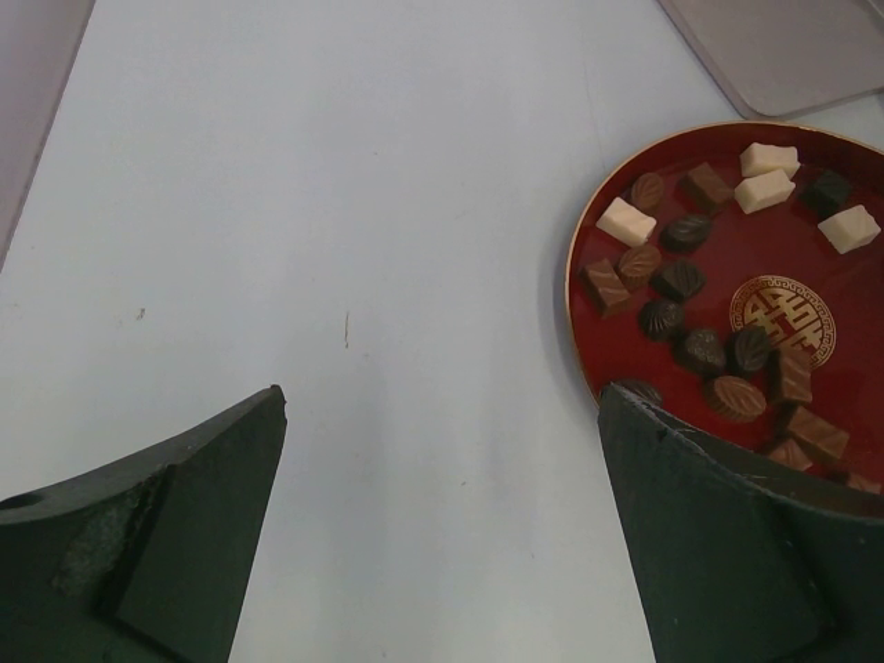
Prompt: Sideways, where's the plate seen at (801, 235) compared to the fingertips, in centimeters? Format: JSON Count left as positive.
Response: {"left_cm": -25.7}

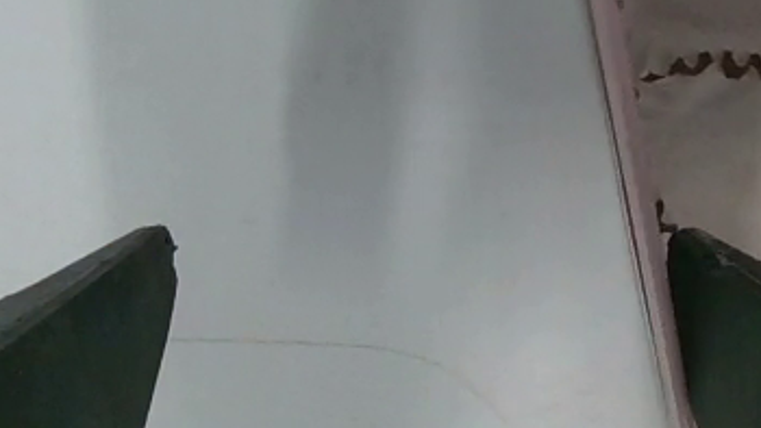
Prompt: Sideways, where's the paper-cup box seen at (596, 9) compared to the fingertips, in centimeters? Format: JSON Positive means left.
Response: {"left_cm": -3.6}

